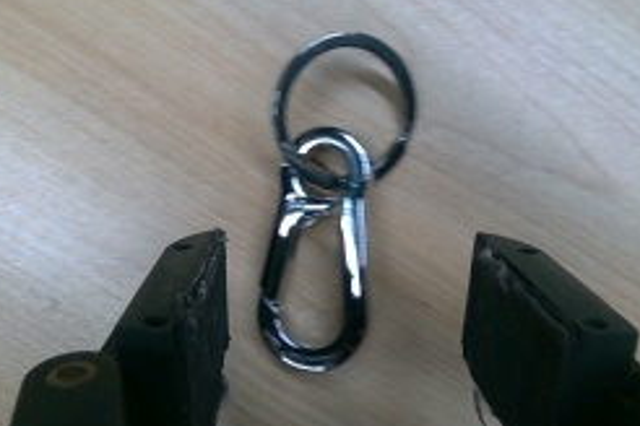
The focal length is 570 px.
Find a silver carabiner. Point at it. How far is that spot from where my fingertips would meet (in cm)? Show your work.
Where the fingertips would meet: pixel (345, 289), depth ~ 11.2 cm
Silver carabiner: pixel (303, 209), depth ~ 11.8 cm
Ahead = object depth - fingertip depth = 11.8 - 11.2 = 0.6 cm
Right of the fingertips ~ -0.8 cm
Down from the fingertips ~ -1.6 cm
Total distance = sqrt(ahead**2 + right**2 + down**2) = sqrt(0.6**2 + (-0.8)**2 + (-1.6)**2) = 1.9 cm
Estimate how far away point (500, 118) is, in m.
0.117
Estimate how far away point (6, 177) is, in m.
0.120
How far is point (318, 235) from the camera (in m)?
0.120
